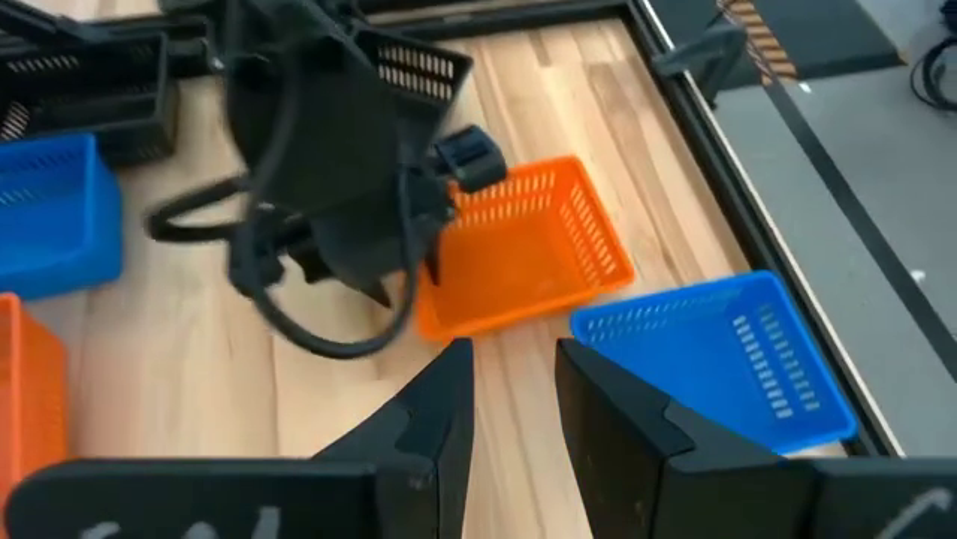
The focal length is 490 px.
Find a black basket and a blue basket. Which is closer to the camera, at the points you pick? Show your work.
Black basket: at (97, 89), depth ≈ 45.9 cm
Blue basket: at (62, 202), depth ≈ 41.2 cm
Compare the depths: 41.2 < 45.9
Answer: blue basket
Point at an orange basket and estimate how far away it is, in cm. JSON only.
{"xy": [533, 256], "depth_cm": 40.5}
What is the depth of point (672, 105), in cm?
48.0
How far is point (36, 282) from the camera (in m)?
0.354
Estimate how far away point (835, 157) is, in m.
1.543
